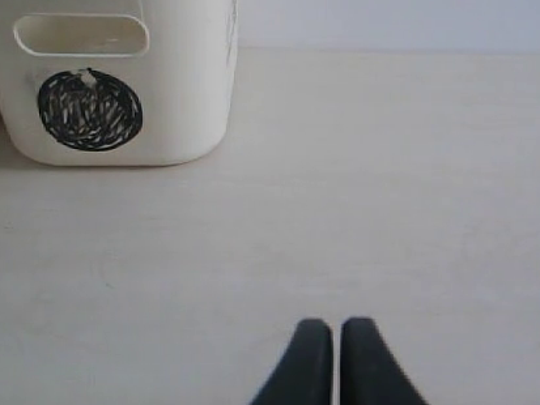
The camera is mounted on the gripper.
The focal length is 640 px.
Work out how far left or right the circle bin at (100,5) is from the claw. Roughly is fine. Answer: Left by 14 cm.
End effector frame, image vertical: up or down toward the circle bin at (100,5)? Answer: Up.
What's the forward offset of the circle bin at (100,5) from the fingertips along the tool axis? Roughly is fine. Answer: 31 cm.
